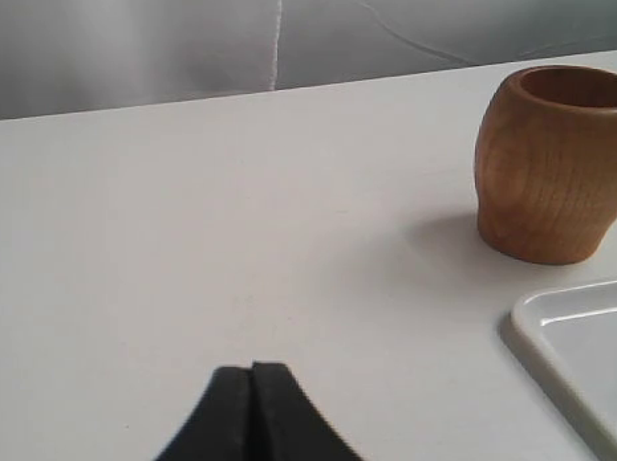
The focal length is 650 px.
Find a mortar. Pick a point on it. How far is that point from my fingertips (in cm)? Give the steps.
Where the fingertips would meet: at (252, 438), depth ~ 12.0 cm
Mortar: at (563, 162), depth ~ 35.3 cm
Ahead = object depth - fingertip depth = 35.3 - 12.0 = 23.3 cm
Right of the fingertips ~ 17.0 cm
Down from the fingertips ~ -8.7 cm
Distance = sqrt(ahead**2 + right**2 + down**2) = sqrt(23.3**2 + 17.0**2 + (-8.7)**2) = 30.1 cm
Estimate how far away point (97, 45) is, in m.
0.64
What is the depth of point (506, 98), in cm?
36.4
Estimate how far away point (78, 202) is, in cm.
51.3
